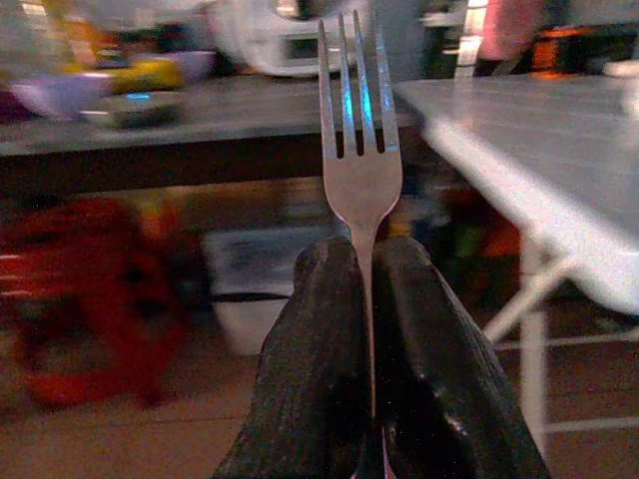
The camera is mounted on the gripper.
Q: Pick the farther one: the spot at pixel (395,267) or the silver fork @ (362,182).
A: It would be the silver fork @ (362,182).
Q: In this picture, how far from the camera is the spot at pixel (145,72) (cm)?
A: 87.0 centimeters, roughly.
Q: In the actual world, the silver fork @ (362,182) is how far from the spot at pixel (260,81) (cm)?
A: Around 90.5 centimeters, point to point.
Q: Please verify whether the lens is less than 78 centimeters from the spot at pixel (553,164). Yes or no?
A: Yes
